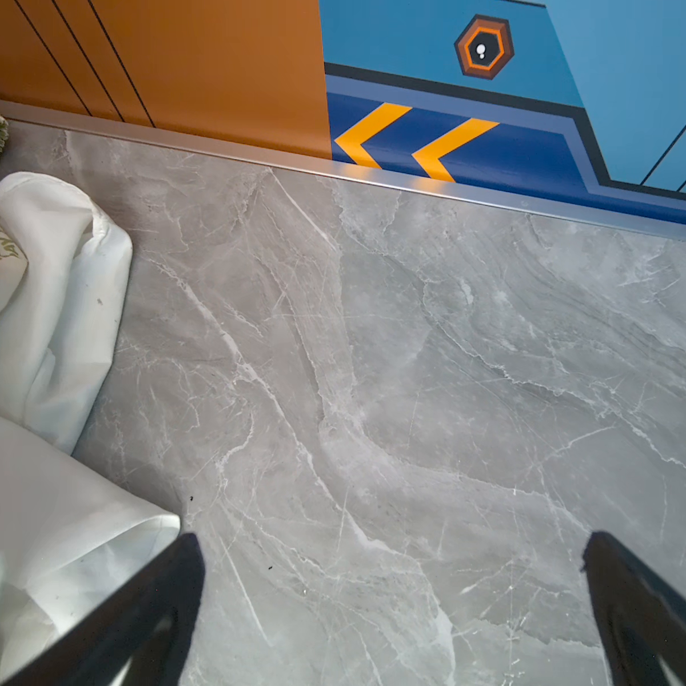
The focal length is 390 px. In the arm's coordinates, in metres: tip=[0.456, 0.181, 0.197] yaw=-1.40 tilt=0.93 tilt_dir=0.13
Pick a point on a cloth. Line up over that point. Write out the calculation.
Cloth: at (35, 363)
Spot straight below the gripper: (377, 542)
Offset right in the image ≈ -0.235 m
Offset up in the image ≈ 0.104 m
Image right, in the arm's axes = (cos(yaw), sin(yaw)) = (cos(-1.40), sin(-1.40)) = (0.170, -0.985)
Image up, in the arm's axes = (-sin(yaw), cos(yaw)) = (0.985, 0.170)
Move = offset right · image right + offset up · image up = -0.235 · (0.170, -0.985) + 0.104 · (0.985, 0.170) = (0.062, 0.249) m
New position = tip + move = (0.456, 0.181) + (0.062, 0.249) = (0.518, 0.430) m
Length of the move = √(0.062² + 0.249²) = 0.257 m
Lined up before the move (within 0.02 m)? 0.257 ≥ 0.02, so no
